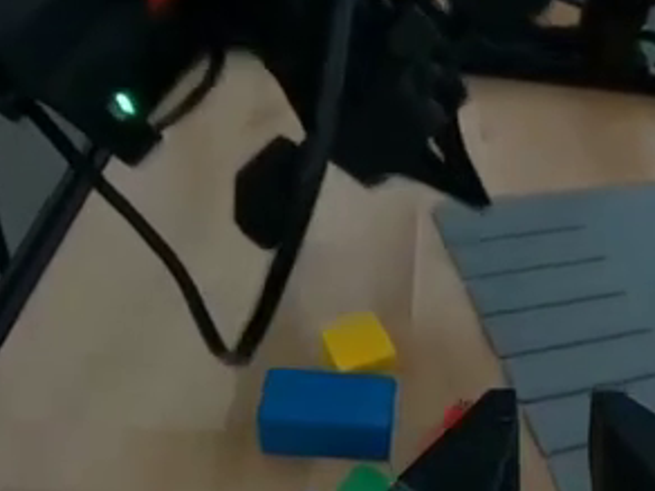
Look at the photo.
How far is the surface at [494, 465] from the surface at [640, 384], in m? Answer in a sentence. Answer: The segment joining the surface at [494, 465] and the surface at [640, 384] has a length of 0.338 m.
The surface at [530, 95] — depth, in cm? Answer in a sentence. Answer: From the viewpoint of this photo, the surface at [530, 95] is 59.1 cm away.
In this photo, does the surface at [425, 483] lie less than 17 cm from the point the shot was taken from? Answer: yes
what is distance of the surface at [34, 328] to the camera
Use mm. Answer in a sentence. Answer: The distance between the lens and the surface at [34, 328] is 413 mm.
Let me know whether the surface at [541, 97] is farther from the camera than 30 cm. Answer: yes
